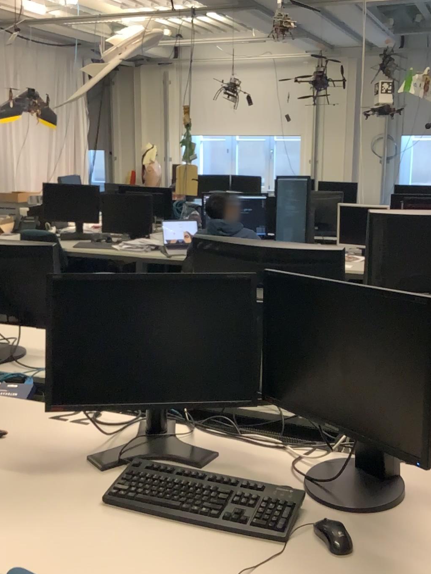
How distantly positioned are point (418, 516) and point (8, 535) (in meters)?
0.90

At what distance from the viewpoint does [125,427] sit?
206cm

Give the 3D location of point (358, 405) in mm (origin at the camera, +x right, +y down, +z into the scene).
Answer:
(328, 272, 1560)

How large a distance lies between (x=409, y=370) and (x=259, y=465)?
21.9 inches

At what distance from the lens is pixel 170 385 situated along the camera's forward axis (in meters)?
1.80

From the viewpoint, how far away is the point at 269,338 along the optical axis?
1.80 m

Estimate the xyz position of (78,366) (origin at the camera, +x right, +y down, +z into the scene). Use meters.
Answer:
(-0.36, 0.21, 1.81)

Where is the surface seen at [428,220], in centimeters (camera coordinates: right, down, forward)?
(66, -21, 209)

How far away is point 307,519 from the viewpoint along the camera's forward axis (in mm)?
1543

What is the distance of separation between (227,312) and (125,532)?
0.61m

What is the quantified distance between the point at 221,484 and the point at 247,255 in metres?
0.87

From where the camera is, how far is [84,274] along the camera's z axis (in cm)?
184

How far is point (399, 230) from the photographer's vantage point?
83.6 inches

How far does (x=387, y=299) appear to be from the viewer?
4.84 ft

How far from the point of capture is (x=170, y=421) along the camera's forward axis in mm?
2117

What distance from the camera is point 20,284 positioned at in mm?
2672
